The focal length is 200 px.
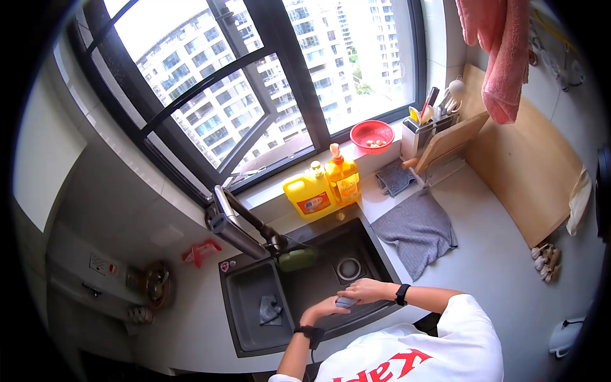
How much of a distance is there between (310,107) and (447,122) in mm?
558

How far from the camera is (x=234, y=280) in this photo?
0.75 m

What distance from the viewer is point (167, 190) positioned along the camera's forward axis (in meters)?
0.56

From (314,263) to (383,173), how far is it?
471 mm

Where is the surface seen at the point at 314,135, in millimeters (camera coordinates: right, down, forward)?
(9, -213, 698)

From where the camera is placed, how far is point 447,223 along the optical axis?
58.3 cm

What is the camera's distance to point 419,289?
15.14 inches

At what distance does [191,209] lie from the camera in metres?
0.68

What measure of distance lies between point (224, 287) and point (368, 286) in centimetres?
59.8

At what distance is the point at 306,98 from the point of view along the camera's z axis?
1.874 ft

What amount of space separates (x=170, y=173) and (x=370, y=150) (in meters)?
0.76

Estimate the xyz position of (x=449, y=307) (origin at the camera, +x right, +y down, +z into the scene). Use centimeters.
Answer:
(28.5, 23.5, 28.2)

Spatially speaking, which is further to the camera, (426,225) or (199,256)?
(199,256)

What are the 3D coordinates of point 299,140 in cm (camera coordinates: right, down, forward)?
(-6.5, -27.1, 98.1)

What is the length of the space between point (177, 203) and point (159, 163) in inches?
6.67

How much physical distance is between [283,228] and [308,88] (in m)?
0.52

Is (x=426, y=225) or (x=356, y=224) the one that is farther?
(x=356, y=224)

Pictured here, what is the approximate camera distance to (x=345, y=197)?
71.7 cm

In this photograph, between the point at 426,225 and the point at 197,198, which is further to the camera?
the point at 197,198

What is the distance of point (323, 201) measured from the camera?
70.0cm

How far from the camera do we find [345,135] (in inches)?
29.65
